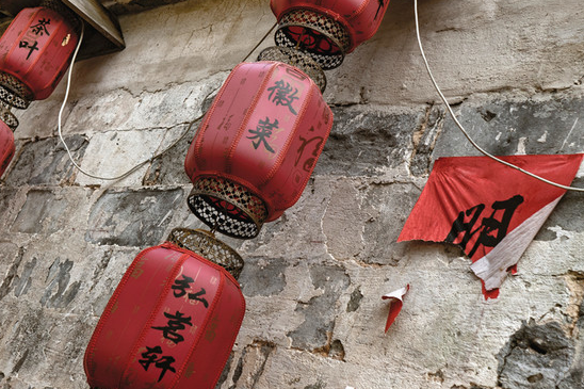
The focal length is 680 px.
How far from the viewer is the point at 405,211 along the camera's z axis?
7.99 ft

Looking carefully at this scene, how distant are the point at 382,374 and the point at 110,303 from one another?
883mm

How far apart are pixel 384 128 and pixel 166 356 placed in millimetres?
1194

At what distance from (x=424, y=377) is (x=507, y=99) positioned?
0.97m

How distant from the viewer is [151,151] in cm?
345

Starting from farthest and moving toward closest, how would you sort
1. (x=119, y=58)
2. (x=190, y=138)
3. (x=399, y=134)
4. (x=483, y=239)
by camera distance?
(x=119, y=58)
(x=190, y=138)
(x=399, y=134)
(x=483, y=239)

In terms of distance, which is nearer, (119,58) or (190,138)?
(190,138)

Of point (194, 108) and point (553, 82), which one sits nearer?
point (553, 82)

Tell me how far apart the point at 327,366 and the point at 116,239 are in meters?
1.37

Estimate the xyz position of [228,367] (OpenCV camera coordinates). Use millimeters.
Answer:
(-235, 616, 2529)

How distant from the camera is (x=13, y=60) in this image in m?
3.93

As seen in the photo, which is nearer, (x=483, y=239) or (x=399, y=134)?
(x=483, y=239)

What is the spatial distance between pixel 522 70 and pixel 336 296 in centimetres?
101

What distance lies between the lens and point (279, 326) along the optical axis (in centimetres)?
249

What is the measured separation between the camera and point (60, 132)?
13.0 feet

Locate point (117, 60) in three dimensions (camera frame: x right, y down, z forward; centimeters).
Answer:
(-110, -84, 416)

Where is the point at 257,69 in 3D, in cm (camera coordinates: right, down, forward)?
(-12, -44, 240)

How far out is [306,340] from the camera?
7.87 feet

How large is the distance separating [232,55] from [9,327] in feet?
5.79

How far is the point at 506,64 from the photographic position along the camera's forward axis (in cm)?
249

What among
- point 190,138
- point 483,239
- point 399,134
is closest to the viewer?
point 483,239

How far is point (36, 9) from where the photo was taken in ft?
13.4

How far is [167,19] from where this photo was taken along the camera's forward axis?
13.2ft
